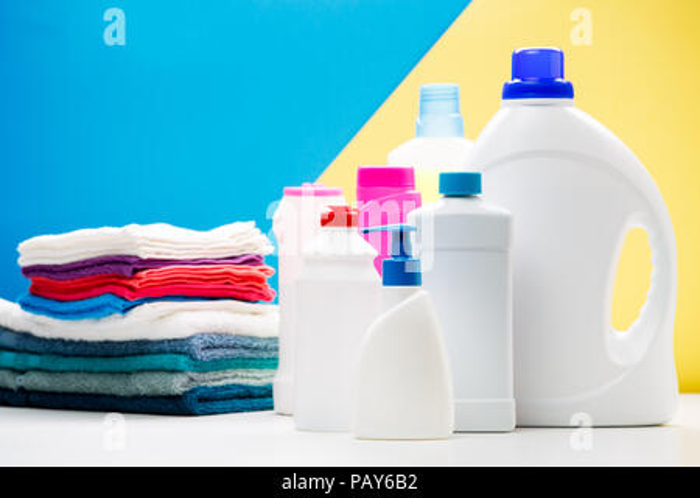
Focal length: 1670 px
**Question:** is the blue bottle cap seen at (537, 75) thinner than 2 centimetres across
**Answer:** no

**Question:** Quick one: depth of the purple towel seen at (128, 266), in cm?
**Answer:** approx. 146.4 centimetres

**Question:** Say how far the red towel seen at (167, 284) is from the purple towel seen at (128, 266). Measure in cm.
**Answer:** approx. 3.7 centimetres

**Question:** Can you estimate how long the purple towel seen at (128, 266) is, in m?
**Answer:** approx. 0.214 metres

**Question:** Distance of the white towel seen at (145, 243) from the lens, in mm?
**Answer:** approx. 1465 millimetres

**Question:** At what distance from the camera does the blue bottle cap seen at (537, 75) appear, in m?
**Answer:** approx. 1.359 metres

